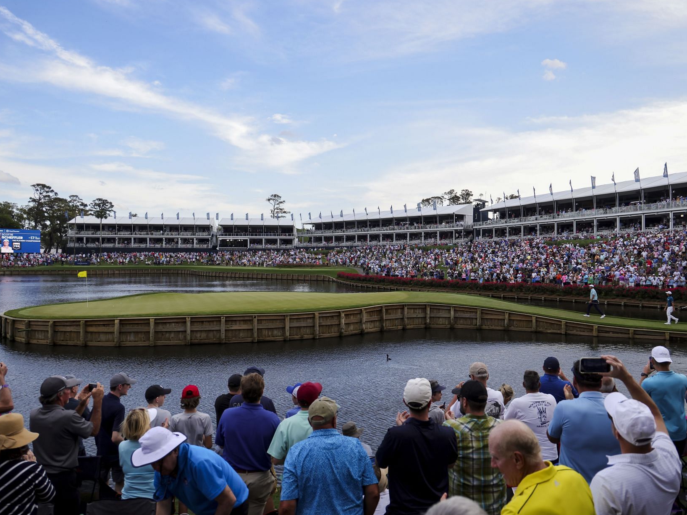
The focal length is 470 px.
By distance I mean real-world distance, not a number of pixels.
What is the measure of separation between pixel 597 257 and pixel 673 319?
845 inches

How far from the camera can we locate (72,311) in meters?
26.0

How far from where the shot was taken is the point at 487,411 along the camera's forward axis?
6.64 meters

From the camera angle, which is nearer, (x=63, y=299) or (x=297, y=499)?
(x=297, y=499)

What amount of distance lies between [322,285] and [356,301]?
3529 cm

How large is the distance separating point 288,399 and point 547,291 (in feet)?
110

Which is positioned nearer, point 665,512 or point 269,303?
point 665,512

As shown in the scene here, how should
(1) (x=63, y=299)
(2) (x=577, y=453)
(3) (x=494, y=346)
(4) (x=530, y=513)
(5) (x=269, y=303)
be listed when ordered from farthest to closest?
(1) (x=63, y=299) → (5) (x=269, y=303) → (3) (x=494, y=346) → (2) (x=577, y=453) → (4) (x=530, y=513)

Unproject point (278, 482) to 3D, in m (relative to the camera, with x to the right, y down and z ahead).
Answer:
(-1.17, 4.05, 8.40)

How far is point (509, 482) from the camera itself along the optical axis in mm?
3100

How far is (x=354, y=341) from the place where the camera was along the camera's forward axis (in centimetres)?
2547

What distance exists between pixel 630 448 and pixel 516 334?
82.8 feet

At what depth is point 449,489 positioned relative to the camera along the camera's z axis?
4556 mm

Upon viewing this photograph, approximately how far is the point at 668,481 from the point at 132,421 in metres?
5.05

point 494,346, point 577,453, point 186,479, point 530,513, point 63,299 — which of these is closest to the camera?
point 530,513

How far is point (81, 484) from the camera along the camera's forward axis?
6.41 meters

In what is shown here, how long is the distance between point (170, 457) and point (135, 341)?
21.1 m

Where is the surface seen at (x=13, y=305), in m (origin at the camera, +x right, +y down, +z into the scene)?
(-26.61, 3.87, 37.66)

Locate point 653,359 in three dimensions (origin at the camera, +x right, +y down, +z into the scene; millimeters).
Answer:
(4634, 1529, 6981)

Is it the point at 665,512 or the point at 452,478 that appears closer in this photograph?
the point at 665,512

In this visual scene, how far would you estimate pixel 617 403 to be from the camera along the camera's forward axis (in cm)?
343

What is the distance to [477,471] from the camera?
14.5 ft

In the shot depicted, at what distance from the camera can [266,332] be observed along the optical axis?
81.0 feet
